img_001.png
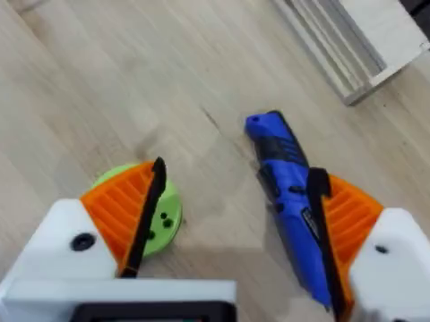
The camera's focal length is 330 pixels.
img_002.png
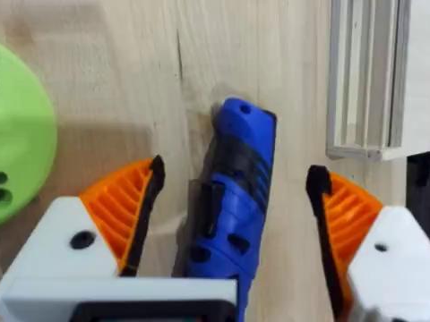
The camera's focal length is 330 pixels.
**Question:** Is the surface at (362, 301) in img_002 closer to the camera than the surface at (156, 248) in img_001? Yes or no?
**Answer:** Yes.

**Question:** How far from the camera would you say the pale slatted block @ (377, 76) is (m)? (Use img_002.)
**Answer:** 0.284 meters.

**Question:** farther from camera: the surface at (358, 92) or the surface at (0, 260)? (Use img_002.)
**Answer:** The surface at (358, 92).

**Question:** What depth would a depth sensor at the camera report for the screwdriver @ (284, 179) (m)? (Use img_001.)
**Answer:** 0.330 meters.

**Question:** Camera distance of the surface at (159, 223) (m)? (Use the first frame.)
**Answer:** 0.312 meters.

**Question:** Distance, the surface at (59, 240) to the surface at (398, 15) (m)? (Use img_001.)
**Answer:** 0.421 meters.

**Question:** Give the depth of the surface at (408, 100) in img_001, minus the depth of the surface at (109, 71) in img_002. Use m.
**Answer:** 0.236 meters.

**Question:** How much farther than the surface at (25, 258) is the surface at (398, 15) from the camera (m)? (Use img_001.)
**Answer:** 0.238 meters.

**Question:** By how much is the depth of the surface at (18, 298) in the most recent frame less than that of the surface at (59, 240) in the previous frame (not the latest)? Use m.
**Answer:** 0.028 meters.

